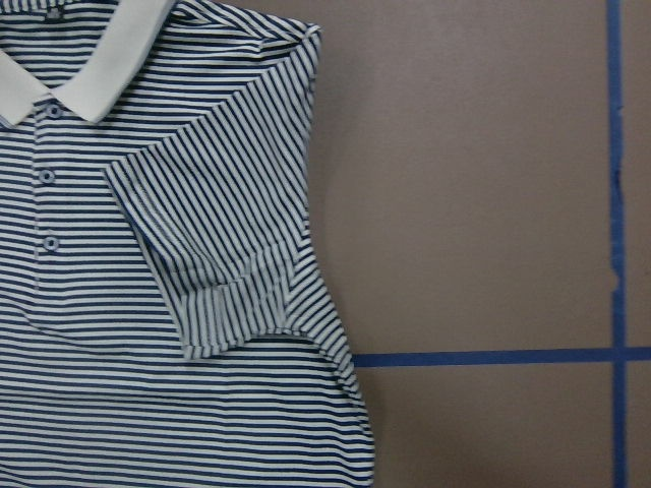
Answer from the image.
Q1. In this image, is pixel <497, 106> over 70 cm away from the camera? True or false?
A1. False

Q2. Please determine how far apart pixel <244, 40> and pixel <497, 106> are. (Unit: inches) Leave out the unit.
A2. 7.6

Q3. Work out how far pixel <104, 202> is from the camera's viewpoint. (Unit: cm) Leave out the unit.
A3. 35.1

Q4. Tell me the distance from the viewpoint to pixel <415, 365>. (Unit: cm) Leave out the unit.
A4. 34.3

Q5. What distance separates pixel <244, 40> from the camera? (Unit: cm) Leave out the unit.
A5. 35.0

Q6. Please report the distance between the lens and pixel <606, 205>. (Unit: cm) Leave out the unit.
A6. 33.8

